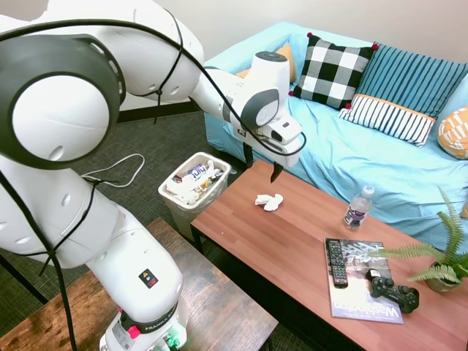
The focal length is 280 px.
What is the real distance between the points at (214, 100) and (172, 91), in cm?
21.9
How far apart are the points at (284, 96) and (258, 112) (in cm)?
11.0
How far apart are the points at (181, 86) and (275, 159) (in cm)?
41.6
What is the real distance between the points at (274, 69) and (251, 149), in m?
0.274
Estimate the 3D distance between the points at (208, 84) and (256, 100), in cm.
11.2
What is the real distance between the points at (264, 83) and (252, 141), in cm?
21.7
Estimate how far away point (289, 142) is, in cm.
66.4
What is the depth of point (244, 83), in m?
0.555
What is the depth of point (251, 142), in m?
0.762
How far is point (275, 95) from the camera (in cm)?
56.6
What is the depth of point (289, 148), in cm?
66.0
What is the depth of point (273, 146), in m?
0.704
